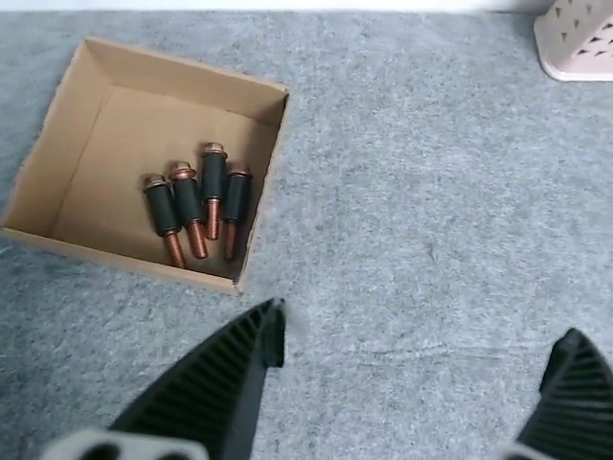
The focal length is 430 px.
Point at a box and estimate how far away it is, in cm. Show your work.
Location: (57, 144)
Edge pixels: (120, 264), (171, 57)
Apparent size = √((171 - 120)² + (264 - 57)²) = 213 px
True size ≈ 15.3 cm
Distance = focal length · true size / apparent size = 430 · 15.3 / 213 = 30.9 cm
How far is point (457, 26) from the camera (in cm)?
40.2
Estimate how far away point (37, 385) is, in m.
0.29
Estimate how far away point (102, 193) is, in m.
0.33
